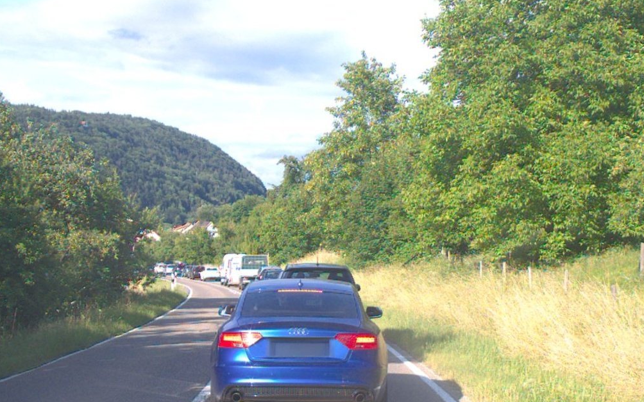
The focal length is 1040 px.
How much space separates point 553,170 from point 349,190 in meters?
33.6

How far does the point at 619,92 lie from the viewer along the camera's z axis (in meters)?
35.9

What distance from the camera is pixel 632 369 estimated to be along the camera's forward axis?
10.6 meters

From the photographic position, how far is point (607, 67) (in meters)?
34.7

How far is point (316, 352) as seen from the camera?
986 centimetres

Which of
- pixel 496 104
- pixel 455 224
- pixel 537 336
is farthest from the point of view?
pixel 455 224

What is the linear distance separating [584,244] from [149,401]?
29.0 meters

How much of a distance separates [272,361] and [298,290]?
1.10 meters

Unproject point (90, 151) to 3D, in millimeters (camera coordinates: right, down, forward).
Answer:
(-8024, -1619, 35974)

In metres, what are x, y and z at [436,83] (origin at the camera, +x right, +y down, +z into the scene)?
(4.28, -4.19, 39.02)

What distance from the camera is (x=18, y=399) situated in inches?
471

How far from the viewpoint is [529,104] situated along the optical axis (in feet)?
118

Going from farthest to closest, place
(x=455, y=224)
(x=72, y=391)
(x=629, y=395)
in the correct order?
(x=455, y=224)
(x=72, y=391)
(x=629, y=395)

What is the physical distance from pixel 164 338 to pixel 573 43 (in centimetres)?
1866

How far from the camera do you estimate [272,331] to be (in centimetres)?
978

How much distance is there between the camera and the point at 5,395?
12.1 metres

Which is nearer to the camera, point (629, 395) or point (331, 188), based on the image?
point (629, 395)

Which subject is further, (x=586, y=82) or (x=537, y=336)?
(x=586, y=82)

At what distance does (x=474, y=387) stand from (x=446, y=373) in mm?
2044

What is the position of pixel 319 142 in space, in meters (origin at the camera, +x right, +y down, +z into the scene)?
(-0.16, -3.72, 68.87)

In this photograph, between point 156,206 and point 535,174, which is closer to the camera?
point 535,174

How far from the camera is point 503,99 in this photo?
3597 cm

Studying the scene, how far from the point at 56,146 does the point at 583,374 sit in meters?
26.6
